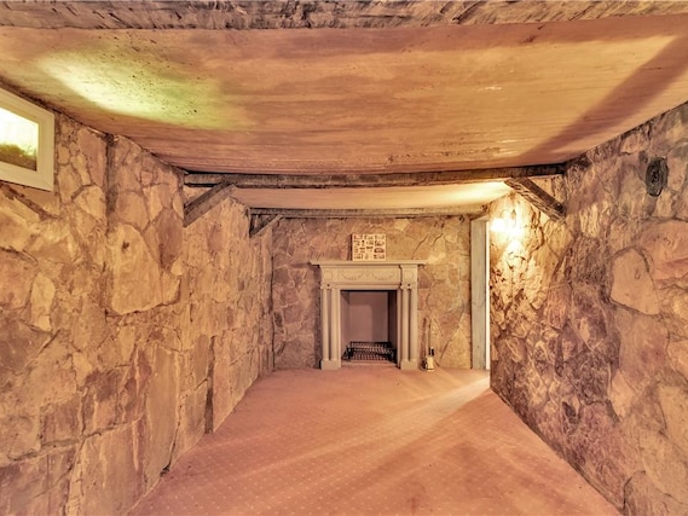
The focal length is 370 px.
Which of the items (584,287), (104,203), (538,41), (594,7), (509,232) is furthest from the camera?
(509,232)

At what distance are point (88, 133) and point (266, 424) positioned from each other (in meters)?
2.53

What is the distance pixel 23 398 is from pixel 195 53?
4.49 ft

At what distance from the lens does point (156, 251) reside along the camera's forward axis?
2.26 metres

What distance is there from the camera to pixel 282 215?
14.5ft

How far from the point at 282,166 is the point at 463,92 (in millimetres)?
1392

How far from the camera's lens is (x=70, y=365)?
1615mm

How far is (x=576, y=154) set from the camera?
2272mm

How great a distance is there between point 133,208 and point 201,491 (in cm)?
171

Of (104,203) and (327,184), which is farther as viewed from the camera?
(327,184)

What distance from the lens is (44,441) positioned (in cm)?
147

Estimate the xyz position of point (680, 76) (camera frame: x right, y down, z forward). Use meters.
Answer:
(1.17, -0.63, 1.26)

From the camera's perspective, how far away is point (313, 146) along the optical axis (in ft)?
6.62

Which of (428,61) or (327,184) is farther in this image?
(327,184)

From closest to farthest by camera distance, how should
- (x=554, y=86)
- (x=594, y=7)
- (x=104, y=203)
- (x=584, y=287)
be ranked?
(x=594, y=7)
(x=554, y=86)
(x=104, y=203)
(x=584, y=287)

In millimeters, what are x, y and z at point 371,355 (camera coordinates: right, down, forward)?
(404, 1409, 5292)

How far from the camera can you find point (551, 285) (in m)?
2.73

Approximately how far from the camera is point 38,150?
1.44 meters

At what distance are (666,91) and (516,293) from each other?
227 cm

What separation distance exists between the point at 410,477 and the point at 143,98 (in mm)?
2512

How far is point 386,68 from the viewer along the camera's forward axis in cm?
115

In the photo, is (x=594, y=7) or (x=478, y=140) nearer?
(x=594, y=7)

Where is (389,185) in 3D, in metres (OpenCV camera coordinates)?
(0.34, -0.53, 2.69)
